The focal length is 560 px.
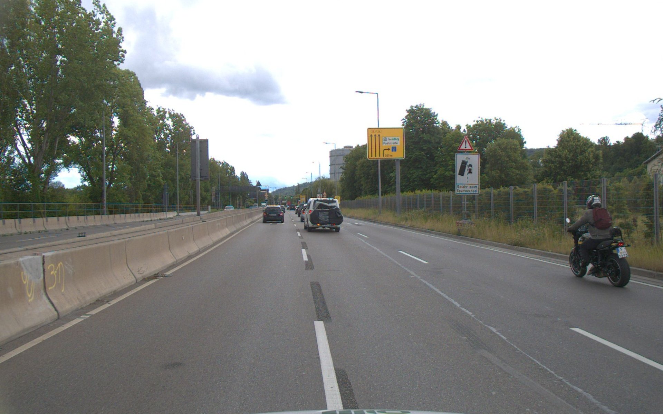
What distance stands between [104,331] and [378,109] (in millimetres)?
46385

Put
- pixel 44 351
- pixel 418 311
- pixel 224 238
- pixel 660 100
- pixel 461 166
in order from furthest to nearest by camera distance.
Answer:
pixel 660 100 → pixel 461 166 → pixel 224 238 → pixel 418 311 → pixel 44 351

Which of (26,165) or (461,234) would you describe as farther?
(26,165)

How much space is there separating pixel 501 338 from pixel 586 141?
224ft

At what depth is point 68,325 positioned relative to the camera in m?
7.05

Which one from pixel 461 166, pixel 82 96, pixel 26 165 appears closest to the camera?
pixel 461 166

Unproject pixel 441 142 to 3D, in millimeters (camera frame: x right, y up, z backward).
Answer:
(14045, 7866, -74808)

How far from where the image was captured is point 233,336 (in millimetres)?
6484

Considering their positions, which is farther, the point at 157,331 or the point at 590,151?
the point at 590,151

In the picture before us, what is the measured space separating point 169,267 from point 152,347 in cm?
767

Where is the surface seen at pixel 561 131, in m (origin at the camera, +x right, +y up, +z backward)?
(28.45, 8.75, -70.57)

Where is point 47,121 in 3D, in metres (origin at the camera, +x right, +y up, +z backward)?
(-23.32, 6.28, -44.92)

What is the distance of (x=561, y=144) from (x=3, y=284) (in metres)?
70.8

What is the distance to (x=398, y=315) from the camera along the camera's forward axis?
7.93 meters

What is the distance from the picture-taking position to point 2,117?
3669 cm

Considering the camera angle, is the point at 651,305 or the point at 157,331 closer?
the point at 157,331

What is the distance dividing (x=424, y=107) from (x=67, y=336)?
71.8 m

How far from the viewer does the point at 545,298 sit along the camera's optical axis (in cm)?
931

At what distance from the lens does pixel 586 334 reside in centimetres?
666

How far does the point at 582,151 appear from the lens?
67861 millimetres

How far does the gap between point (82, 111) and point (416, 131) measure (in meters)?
42.5

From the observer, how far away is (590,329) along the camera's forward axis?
695 centimetres

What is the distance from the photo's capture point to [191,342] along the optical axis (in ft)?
20.7
